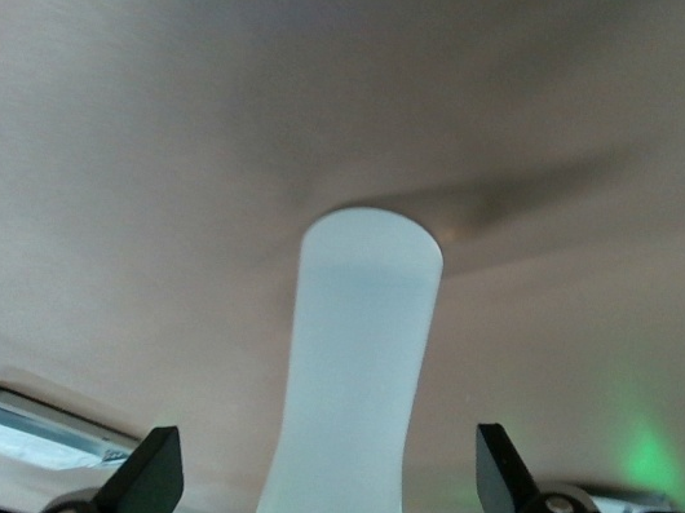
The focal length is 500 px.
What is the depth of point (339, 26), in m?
0.163
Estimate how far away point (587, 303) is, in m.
0.261
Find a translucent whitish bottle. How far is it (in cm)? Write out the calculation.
Position in the image: (370, 262)
Edge pixels: (288, 379), (413, 397)
Size in the image = √((413 − 288)² + (397 − 379)²) = 126 px
Actual size ≈ 5.1 cm
Distance from the camera = focal length × actual size / size in the image = 500 × 5.1 / 126 = 20.2 cm
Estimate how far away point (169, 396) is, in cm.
47.1
